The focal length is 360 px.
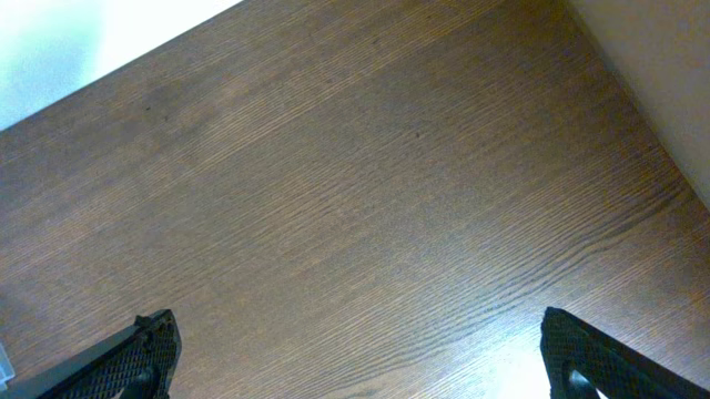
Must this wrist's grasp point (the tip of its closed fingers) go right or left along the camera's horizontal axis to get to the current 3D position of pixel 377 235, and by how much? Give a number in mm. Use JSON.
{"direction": "right", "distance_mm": 26}

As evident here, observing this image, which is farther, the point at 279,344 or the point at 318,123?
the point at 318,123

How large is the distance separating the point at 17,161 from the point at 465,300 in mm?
487

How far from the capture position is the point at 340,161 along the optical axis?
1.206ft

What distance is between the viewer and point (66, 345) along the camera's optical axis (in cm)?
35.3

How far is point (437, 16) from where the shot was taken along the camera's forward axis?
0.385m

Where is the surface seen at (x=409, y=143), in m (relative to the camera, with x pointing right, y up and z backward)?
(0.059, 0.056, -0.367)

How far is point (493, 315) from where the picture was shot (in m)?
0.341

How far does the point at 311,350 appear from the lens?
343 millimetres

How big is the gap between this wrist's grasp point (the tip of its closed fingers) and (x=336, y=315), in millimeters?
265

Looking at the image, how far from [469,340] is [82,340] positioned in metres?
0.378

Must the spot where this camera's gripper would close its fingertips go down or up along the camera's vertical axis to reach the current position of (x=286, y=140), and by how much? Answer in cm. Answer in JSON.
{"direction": "up", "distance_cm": 9.5}

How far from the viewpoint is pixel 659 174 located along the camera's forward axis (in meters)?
0.353

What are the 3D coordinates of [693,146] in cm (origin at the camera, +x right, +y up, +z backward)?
(31.9, 4.8, -33.2)

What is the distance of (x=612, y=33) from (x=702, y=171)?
0.517 ft

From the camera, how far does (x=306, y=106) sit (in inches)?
14.83

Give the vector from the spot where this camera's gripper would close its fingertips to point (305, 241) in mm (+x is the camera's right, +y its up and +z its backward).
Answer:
(-46, -8, -263)

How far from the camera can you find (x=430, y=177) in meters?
0.362

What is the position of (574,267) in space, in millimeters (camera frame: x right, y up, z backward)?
(214, -67, -344)

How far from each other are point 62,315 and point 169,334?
369 mm

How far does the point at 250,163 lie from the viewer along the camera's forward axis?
0.371 meters

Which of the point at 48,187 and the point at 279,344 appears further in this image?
the point at 48,187

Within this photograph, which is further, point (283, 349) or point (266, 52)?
point (266, 52)

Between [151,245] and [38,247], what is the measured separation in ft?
0.394

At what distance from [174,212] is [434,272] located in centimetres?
26.8
